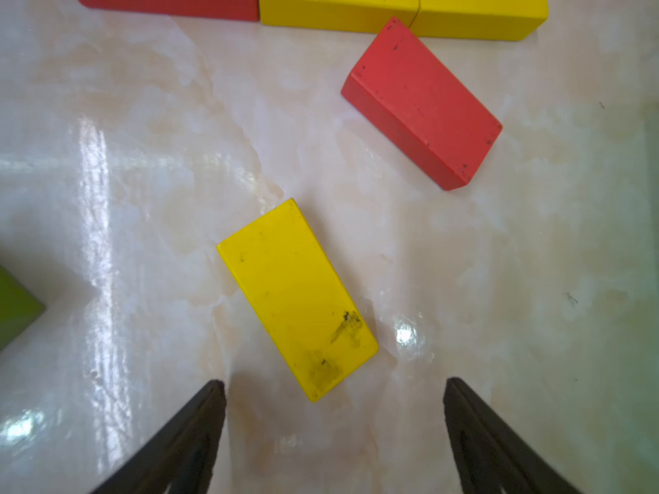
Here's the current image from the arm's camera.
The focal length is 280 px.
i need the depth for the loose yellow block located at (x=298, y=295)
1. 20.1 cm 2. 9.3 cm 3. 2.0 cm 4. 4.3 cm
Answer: 2.
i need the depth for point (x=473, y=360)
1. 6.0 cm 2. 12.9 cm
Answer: 2.
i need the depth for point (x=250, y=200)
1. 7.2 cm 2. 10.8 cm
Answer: 2.
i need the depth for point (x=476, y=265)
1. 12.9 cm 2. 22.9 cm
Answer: 1.
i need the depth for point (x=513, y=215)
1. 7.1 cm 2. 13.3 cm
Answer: 2.
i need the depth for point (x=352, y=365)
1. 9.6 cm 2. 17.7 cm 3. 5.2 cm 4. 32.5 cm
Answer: 1.
